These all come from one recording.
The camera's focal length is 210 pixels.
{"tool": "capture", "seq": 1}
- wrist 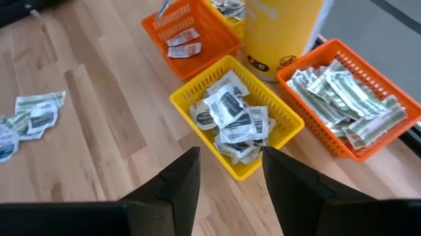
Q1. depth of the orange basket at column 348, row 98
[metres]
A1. 0.273 m

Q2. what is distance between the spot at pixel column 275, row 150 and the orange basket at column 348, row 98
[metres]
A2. 0.230 m

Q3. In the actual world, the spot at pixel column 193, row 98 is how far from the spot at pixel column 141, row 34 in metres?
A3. 0.212 m

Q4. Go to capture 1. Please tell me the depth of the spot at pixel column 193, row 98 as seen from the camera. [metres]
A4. 0.332 m

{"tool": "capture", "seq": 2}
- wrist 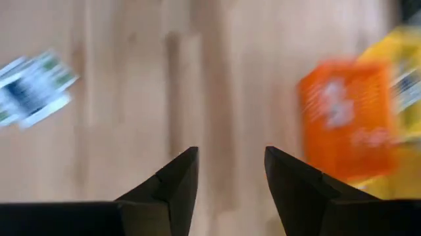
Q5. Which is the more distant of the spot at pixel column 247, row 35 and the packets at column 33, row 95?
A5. the spot at pixel column 247, row 35

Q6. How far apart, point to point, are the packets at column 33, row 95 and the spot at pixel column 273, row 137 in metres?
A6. 0.290 m

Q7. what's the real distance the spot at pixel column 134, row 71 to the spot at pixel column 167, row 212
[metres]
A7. 0.226 m

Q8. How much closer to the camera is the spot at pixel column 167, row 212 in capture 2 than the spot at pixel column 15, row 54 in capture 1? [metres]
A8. 0.394 m

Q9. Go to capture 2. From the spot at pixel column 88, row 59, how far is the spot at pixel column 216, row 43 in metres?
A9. 0.155 m

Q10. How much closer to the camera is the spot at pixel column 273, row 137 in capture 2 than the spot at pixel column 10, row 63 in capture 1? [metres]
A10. 0.140 m

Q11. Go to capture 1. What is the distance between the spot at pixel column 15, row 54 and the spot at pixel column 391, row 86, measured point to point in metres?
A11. 0.687 m

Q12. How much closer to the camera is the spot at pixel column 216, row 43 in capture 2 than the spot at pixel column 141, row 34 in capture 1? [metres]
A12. 0.154 m

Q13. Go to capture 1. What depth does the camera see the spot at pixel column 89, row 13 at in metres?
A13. 0.478 m

